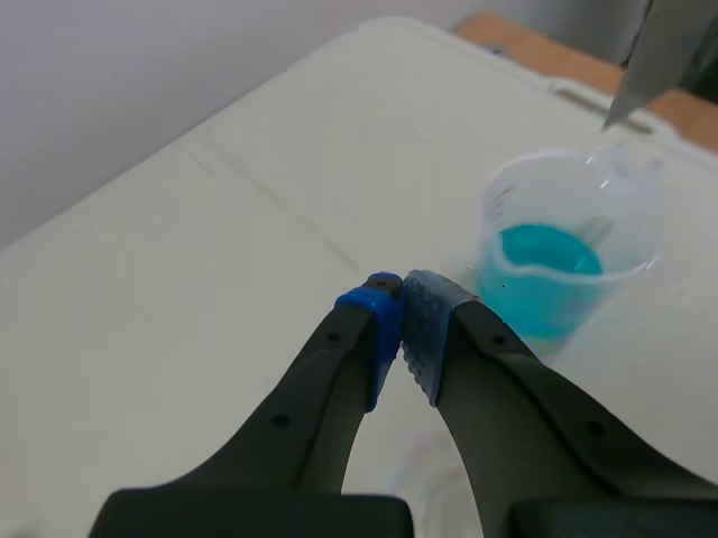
1. the depth at the spot at column 511, row 138?
A) 0.62 m
B) 0.99 m
C) 1.58 m
D) 0.39 m
D
2. Which is at less depth: the spot at column 555, row 278 or the spot at column 220, row 28?
A) the spot at column 555, row 278
B) the spot at column 220, row 28
A
3. which is nearer, the spot at column 491, row 261 or the spot at column 346, row 75
A) the spot at column 346, row 75
B) the spot at column 491, row 261
B
4. Tell me the distance from the viewpoint to the spot at column 53, row 98.
A) 0.31 m
B) 0.45 m
B
5. Please estimate how far the spot at column 346, row 75 lies from the spot at column 491, row 261.
A) 0.30 m
B) 0.15 m
C) 0.04 m
D) 0.07 m
A
6. What's the depth to the spot at column 531, row 438?
A) 0.06 m
B) 0.10 m
A
